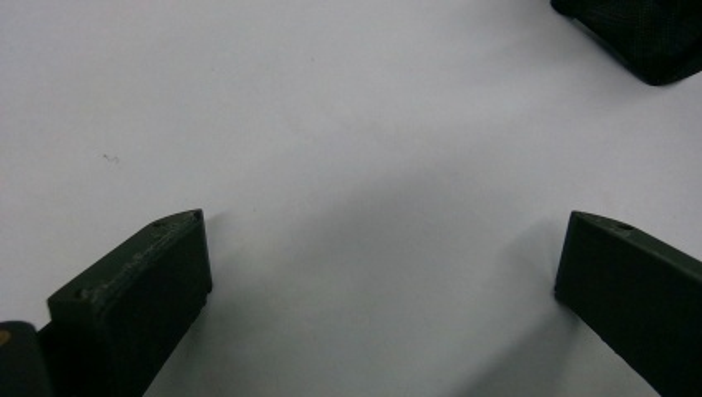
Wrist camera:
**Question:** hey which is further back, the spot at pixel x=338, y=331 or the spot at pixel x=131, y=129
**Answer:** My answer is the spot at pixel x=131, y=129.

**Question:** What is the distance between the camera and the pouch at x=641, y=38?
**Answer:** Estimated at 5.0 inches.

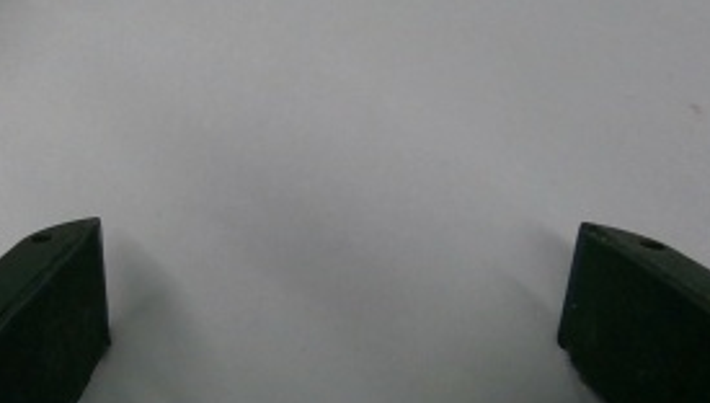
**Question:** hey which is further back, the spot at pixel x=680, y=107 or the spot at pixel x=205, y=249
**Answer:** My answer is the spot at pixel x=680, y=107.

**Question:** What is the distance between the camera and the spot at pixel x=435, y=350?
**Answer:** Estimated at 4.0 inches.

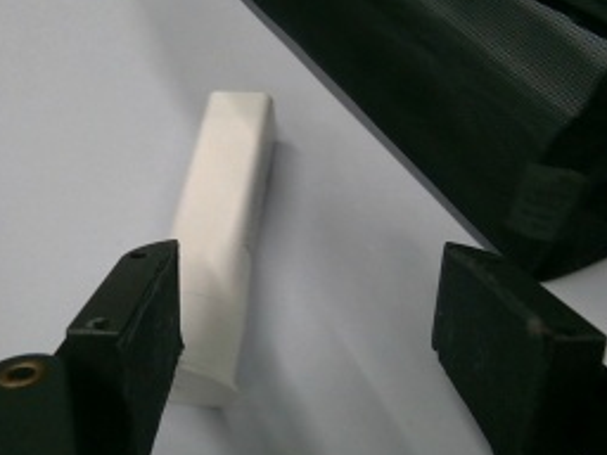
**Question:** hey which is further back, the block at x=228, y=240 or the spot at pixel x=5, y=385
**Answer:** My answer is the block at x=228, y=240.

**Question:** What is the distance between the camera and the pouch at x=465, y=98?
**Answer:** Estimated at 4.8 inches.

